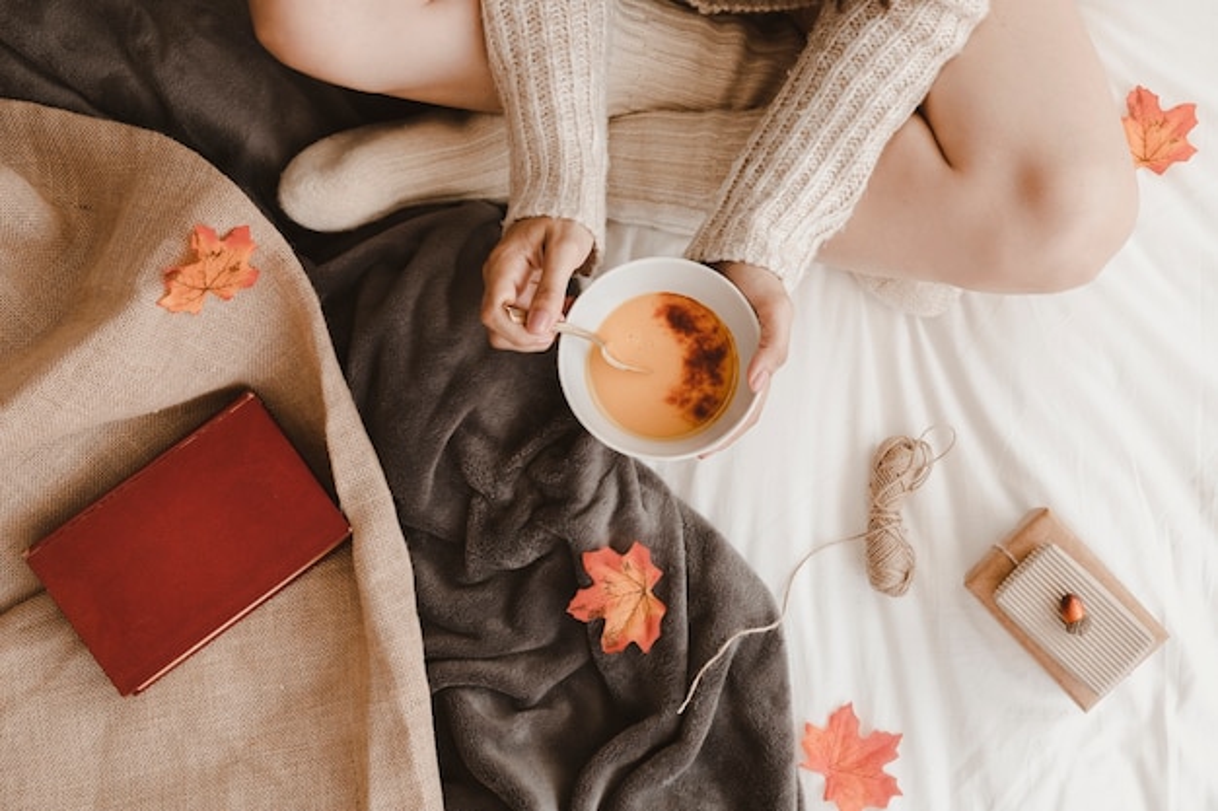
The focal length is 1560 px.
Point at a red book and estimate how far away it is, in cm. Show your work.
Location: (189, 543)
Edge pixels: (76, 629), (302, 461)
Apparent size = √((302 - 76)² + (629 - 461)²) = 282 px
True size ≈ 20.0 cm
Depth = focal length × true size / apparent size = 1560 × 20.0 / 282 = 110.6 cm
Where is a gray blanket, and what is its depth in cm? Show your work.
Location: (530, 547)
Edge pixels: (360, 244), (687, 804)
Apparent size = √((687 - 360)² + (804 - 244)²) = 648 px
True size ≈ 48.1 cm
Depth = focal length × true size / apparent size = 1560 × 48.1 / 648 = 115.8 cm
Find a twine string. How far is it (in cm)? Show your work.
Location: (878, 535)
Edge pixels: (680, 714), (954, 432)
Apparent size = √((954 - 680)² + (714 - 432)²) = 393 px
True size ≈ 29.3 cm
Depth = focal length × true size / apparent size = 1560 × 29.3 / 393 = 116.3 cm
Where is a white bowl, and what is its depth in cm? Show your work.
Location: (615, 298)
Edge pixels: (639, 458), (676, 259)
Apparent size = √((676 - 639)² + (458 - 259)²) = 202 px
True size ≈ 13.3 cm
Depth = focal length × true size / apparent size = 1560 × 13.3 / 202 = 102.7 cm
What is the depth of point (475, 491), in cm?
116.4
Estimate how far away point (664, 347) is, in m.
1.036
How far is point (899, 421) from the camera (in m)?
1.194
